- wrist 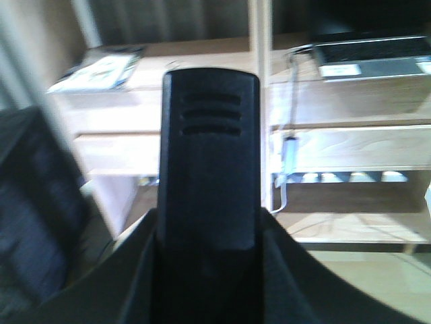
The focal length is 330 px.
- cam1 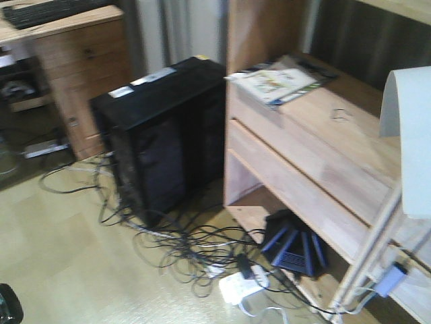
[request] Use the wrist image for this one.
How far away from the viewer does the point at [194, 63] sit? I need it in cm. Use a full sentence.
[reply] Relative to the camera, the point at [194, 63] sits at a depth of 90.1 cm.
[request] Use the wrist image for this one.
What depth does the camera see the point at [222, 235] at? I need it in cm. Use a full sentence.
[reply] The range from the camera to the point at [222, 235] is 10.3 cm.
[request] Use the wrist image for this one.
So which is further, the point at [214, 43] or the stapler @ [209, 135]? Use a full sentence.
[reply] Of the pair the point at [214, 43] and the stapler @ [209, 135], the one farther out is the point at [214, 43].
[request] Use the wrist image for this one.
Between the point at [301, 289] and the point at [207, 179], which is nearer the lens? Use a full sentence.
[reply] Of the two, the point at [207, 179] and the point at [301, 289], the one nearest the camera is the point at [301, 289].
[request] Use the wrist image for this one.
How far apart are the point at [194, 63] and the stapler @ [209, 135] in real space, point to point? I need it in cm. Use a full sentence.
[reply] The distance from the point at [194, 63] to the stapler @ [209, 135] is 82.1 cm.
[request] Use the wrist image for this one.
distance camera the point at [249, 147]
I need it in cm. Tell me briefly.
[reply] The point at [249, 147] is at a depth of 11.1 cm.
